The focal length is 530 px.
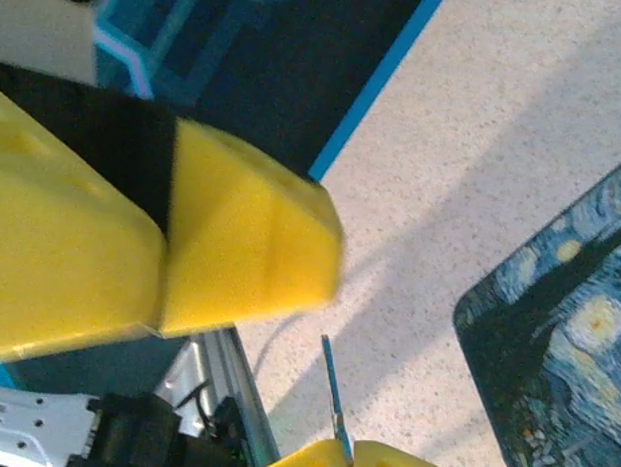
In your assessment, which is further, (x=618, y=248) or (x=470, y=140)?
(x=470, y=140)

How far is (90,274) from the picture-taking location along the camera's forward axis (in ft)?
0.229

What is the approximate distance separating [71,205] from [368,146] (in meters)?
0.565

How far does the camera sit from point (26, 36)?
0.129 m

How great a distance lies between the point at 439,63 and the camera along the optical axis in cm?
57.5

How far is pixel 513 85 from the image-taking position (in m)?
0.448

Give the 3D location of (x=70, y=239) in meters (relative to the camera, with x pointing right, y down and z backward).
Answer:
(-0.030, 0.001, -0.069)

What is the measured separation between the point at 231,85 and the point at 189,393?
396 millimetres

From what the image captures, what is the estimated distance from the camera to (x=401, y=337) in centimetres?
40.7

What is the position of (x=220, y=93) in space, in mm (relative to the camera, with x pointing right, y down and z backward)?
(-112, -176, -688)

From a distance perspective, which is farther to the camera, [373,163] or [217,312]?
[373,163]

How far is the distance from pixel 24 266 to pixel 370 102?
65.7 centimetres

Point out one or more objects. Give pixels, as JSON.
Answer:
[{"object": "key", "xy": [333, 391]}]

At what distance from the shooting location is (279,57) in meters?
0.694

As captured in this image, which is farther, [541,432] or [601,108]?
[601,108]

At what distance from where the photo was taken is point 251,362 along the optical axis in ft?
1.948

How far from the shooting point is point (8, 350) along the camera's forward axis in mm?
69

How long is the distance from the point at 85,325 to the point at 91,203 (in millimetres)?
16
